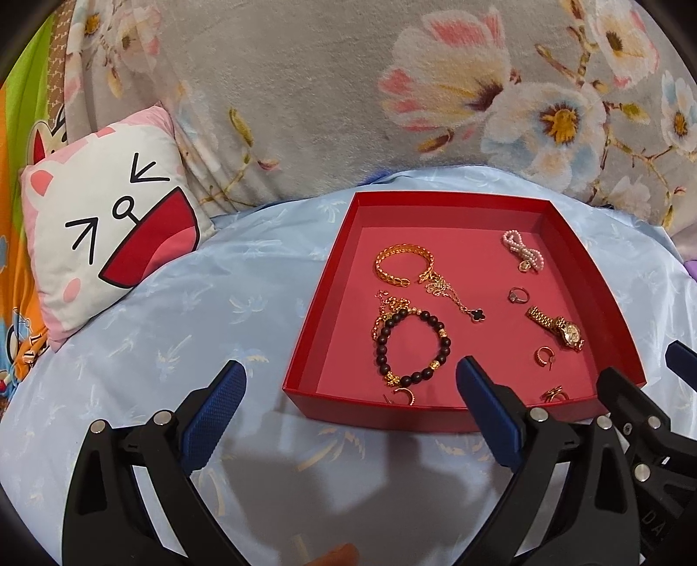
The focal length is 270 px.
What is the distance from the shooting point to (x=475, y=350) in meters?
0.186

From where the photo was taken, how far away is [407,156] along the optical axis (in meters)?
0.354

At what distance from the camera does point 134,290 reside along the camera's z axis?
31.3 centimetres

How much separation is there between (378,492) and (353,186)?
399mm

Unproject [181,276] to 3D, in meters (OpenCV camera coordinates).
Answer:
(-0.226, -0.008, 0.312)

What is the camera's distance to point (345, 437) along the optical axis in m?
0.151

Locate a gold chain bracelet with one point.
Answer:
(403, 264)

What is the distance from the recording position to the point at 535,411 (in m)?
0.065

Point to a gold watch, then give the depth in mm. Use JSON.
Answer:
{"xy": [559, 333], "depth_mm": 172}

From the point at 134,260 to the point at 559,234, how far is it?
1.807ft

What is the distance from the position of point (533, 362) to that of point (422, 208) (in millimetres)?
204

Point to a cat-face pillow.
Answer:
(105, 244)

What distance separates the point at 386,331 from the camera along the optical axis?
204mm

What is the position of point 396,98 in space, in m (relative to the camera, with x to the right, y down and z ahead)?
(0.063, -0.242, 0.288)

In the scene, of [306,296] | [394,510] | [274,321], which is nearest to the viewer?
[394,510]

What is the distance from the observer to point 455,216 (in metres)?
0.291

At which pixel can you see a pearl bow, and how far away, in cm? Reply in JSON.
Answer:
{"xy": [522, 250], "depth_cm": 24.2}

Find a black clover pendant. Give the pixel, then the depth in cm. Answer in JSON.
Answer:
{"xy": [477, 314], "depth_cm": 20.8}

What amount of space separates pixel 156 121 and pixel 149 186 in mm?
170

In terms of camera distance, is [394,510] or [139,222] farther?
[139,222]

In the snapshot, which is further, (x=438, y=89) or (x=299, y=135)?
(x=299, y=135)

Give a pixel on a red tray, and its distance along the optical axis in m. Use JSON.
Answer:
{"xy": [348, 304], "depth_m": 0.239}

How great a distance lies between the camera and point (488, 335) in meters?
0.193
